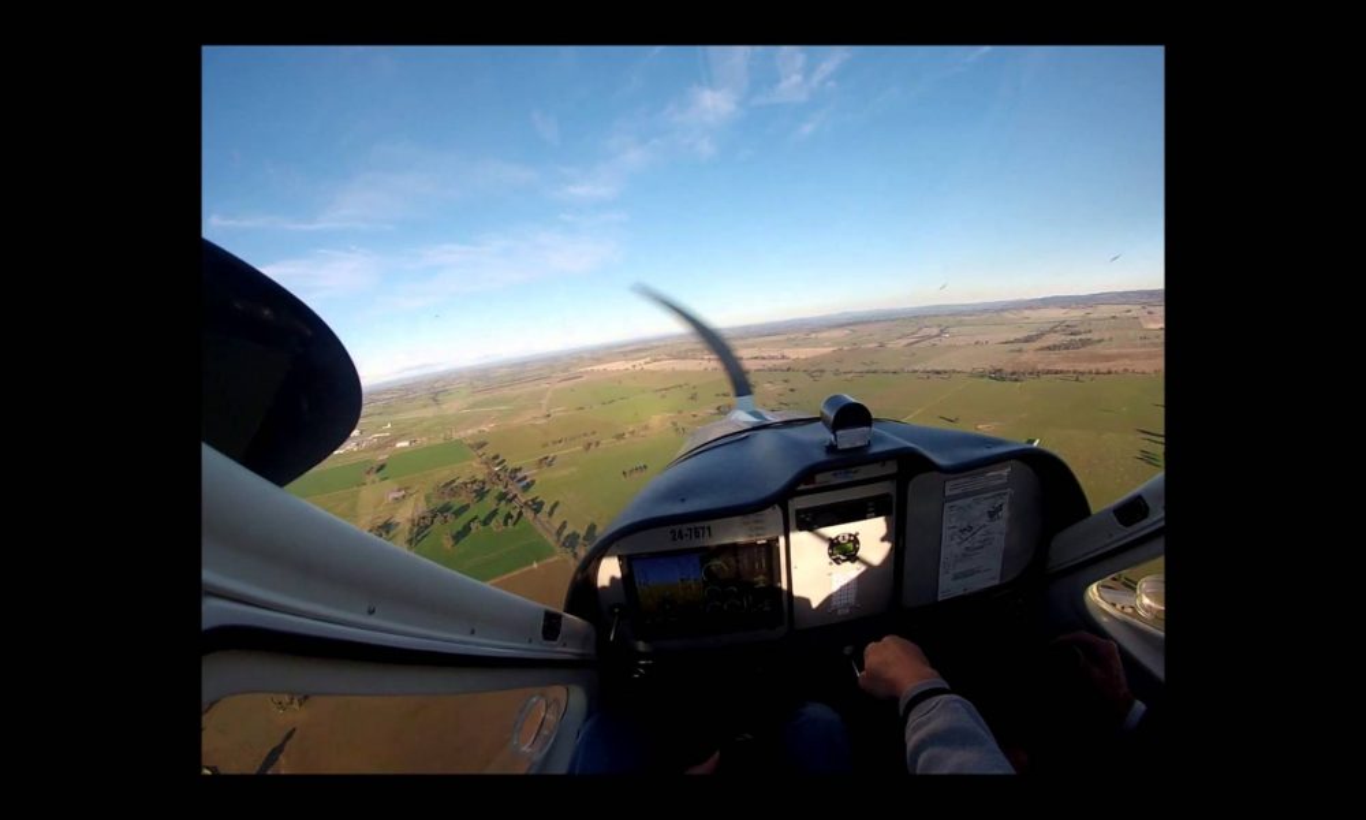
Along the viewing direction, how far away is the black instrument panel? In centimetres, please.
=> 81.7
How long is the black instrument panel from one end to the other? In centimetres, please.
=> 88.5
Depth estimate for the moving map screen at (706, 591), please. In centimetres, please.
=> 82.8
